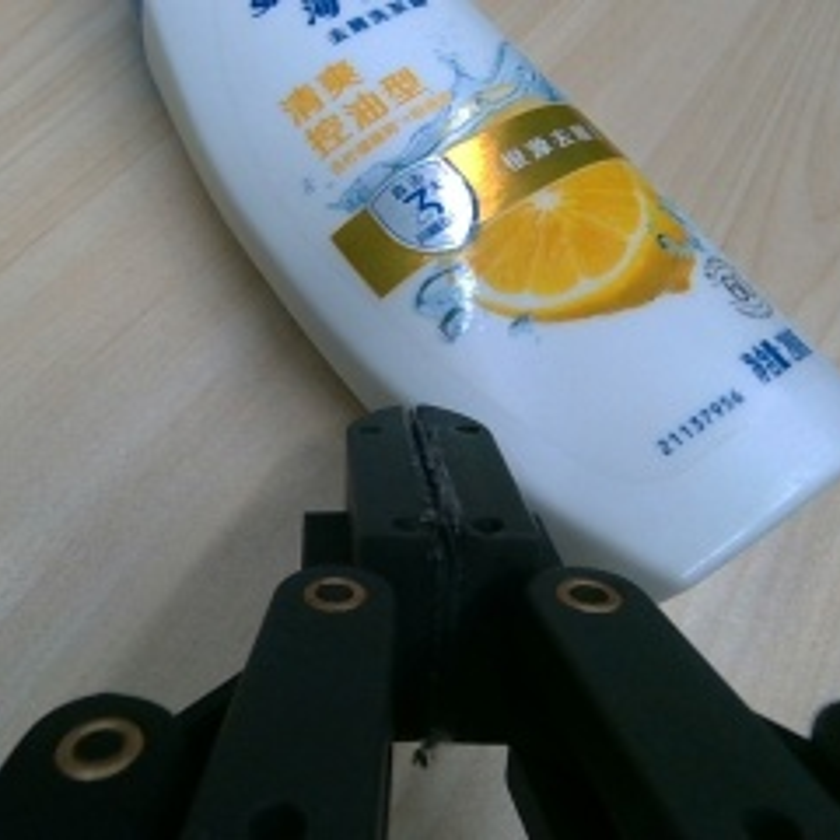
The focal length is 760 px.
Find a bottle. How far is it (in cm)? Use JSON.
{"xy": [509, 292], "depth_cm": 10.5}
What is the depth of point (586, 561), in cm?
10.0
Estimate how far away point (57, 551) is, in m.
0.12
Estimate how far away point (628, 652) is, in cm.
6.1
